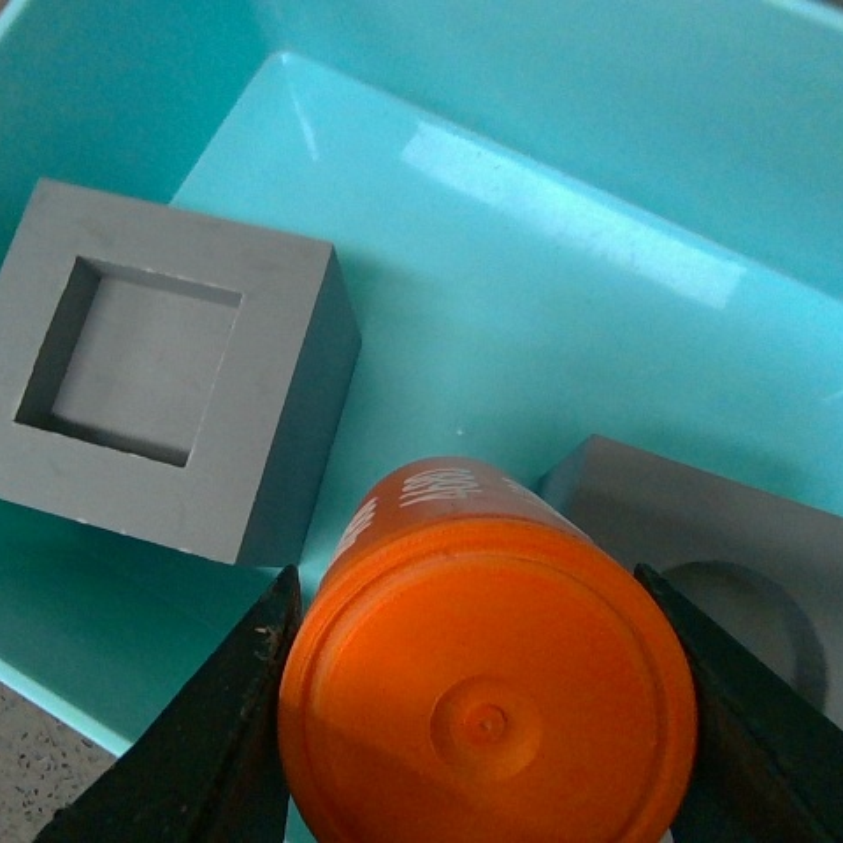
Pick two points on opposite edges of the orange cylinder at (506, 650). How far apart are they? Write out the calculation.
Real size ≈ 4.3 cm
Edges: (292, 650), (680, 650)
Size in pixels = 680 − 292 = 388 px
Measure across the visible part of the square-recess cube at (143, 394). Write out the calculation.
Real size ≈ 8.6 cm
Edges: (106, 527), (196, 214)
Size in pixels = √((196 − 106)² + (527 − 214)²) = 326 px
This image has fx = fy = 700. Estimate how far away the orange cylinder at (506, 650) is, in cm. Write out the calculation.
Depth = focal length × real size / size in pixels = 700 × 4.3 / 388 = 7.8 cm
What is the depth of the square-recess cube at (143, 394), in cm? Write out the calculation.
Depth = focal length × real size / size in pixels = 700 × 8.6 / 326 = 18.5 cm
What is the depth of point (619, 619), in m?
0.075
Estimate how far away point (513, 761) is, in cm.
7.6
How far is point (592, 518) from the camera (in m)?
0.170
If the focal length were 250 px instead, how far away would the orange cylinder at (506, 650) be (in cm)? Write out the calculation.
Depth = focal length × real size / size in pixels = 250 × 4.3 / 388 = 2.8 cm
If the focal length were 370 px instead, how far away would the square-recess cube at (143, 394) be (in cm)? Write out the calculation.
Depth = focal length × real size / size in pixels = 370 × 8.6 / 326 = 9.8 cm
